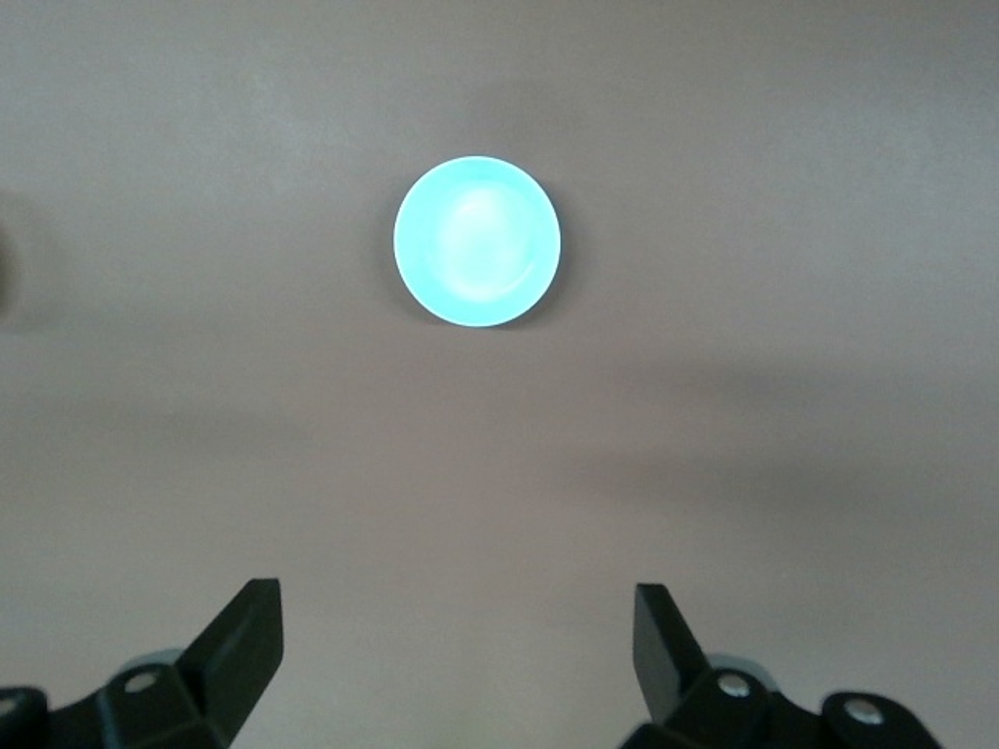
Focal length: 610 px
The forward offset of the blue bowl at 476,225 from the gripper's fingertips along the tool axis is 31 centimetres.
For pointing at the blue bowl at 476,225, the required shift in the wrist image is up.
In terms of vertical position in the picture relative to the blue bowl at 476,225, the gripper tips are further down.
